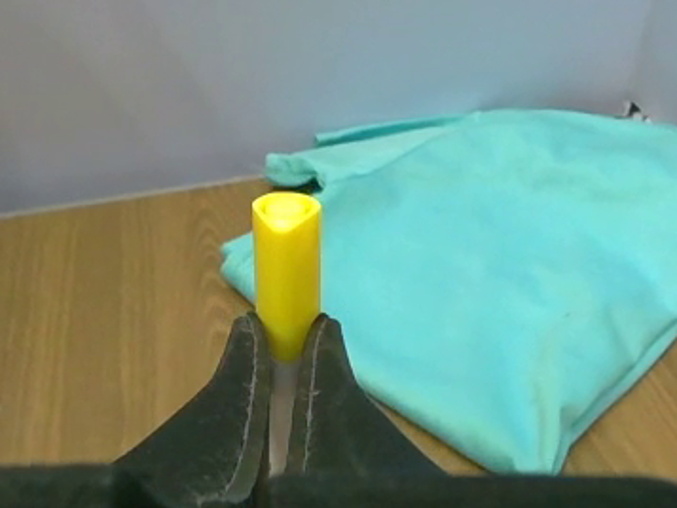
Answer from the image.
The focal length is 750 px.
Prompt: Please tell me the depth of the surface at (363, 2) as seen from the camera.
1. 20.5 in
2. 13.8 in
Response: 1

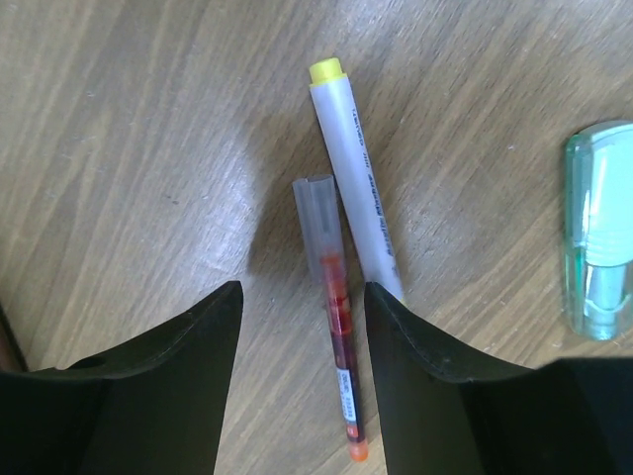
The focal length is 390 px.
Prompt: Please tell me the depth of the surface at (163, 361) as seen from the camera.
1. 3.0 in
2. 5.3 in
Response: 1

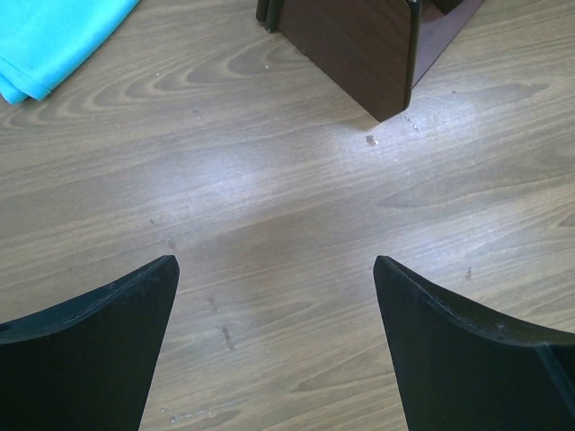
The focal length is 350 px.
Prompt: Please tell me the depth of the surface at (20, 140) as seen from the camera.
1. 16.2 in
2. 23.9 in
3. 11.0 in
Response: 3

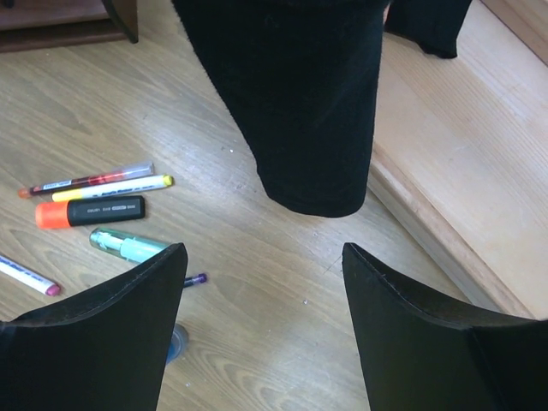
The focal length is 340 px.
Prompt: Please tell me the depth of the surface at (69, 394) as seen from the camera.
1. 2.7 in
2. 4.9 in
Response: 1

